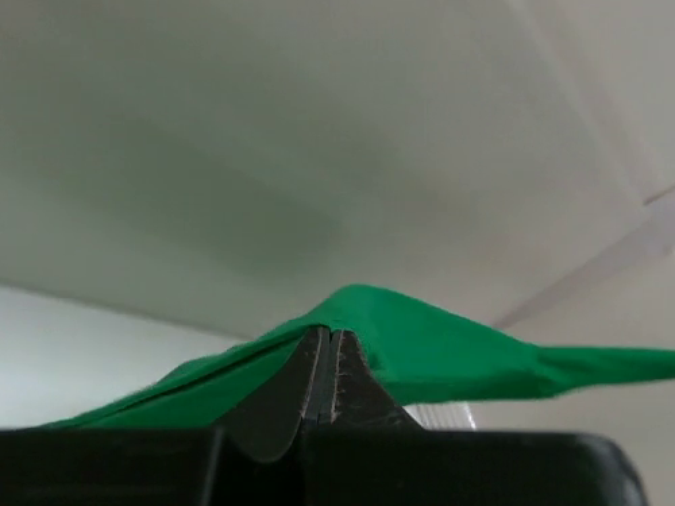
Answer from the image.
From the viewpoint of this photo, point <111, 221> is 54.3 centimetres away.
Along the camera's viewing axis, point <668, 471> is 74.9 centimetres out.
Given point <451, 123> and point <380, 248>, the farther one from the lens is point <380, 248>.
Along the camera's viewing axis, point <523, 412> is 92.2 centimetres out.
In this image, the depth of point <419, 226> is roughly 68.7 centimetres.
